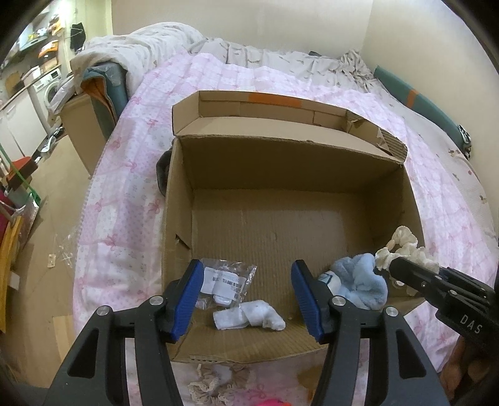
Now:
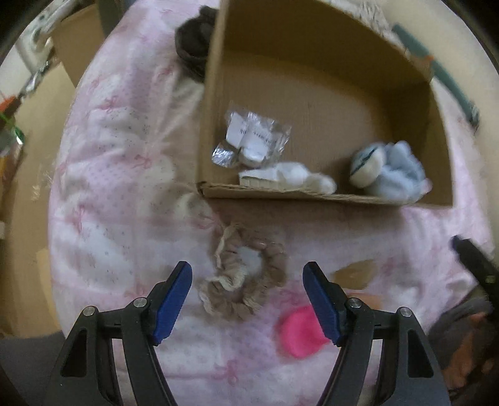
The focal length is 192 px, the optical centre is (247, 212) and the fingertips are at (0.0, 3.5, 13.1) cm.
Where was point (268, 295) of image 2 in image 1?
[237, 393]
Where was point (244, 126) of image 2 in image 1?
[216, 274]
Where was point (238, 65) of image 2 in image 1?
[208, 209]
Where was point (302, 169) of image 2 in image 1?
[262, 307]
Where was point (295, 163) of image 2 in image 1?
[256, 302]
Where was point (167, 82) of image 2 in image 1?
[155, 221]
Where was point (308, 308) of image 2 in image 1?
[274, 400]
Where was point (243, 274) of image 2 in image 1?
[215, 382]
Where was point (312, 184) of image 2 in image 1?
[266, 323]
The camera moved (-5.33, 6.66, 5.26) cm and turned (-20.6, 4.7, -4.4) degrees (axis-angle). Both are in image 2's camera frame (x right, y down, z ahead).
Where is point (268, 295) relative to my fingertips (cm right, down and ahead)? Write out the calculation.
Match in image 1: (237, 393)
Lens distortion: too large to triangulate
Estimated depth ~ 14.2 cm
Right of the camera ~ 1.6 cm
Down from the camera ~ 6.6 cm
Offset = (right, down, depth) - fingertips = (1.6, 6.6, 14.2) - (0.0, 3.5, 13.1) = (1.6, 3.1, 1.1) cm
If I closed now, would that point be between the fingertips? no
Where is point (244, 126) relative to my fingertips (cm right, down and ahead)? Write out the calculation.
Match in image 1: (216, 274)
Lens distortion: too large to triangulate
Estimated depth ~ 15.6 cm
Right of the camera ~ -0.2 cm
Down from the camera ~ -7.4 cm
Offset = (right, down, depth) - fingertips = (-0.2, -7.4, 15.6) - (0.0, 3.5, 13.1) = (-0.2, -10.9, 2.5) cm
If I closed now, would that point be between the fingertips? no
